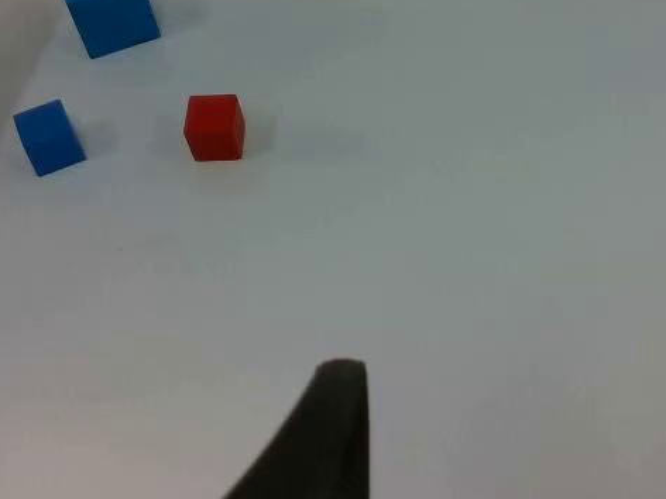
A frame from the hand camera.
- To make the centring error on the small blue block at pixel column 51, row 137 worse, should the camera be rotated right or left?
- right
- Suppose the picture is mirrored left-to-right. Is the small blue block at pixel column 51, row 137 then to the right or left of the red block at pixel column 215, row 127?
- right
